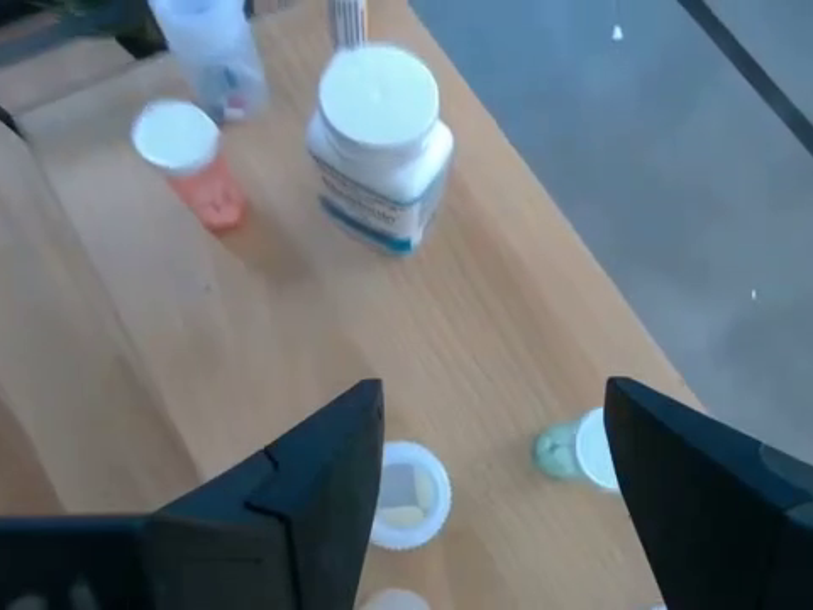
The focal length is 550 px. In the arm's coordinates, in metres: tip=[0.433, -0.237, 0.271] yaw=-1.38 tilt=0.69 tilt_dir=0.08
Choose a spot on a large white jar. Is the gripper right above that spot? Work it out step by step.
Large white jar: at (381, 143)
Going straight down, the gripper lands at: (449, 449)
Offset right in the picture ≈ -0.030 m
Offset up in the picture ≈ 0.087 m
Picture right, in the arm's axes = (cos(yaw), sin(yaw)) = (cos(-1.38), sin(-1.38)) = (0.190, -0.982)
Picture up, in the arm's axes = (-sin(yaw), cos(yaw)) = (0.982, 0.190)
Move = offset right * picture right + offset up * picture up = -0.030 * (0.190, -0.982) + 0.087 * (0.982, 0.190) = (0.080, 0.046) m
Target = tip + move = (0.433, -0.237) + (0.080, 0.046) = (0.513, -0.191) m
Length of the move = sqrt(0.080^2 + 0.046^2) = 0.092 m
Lined up (within 0.02 m)? 0.092 >= 0.02, so no
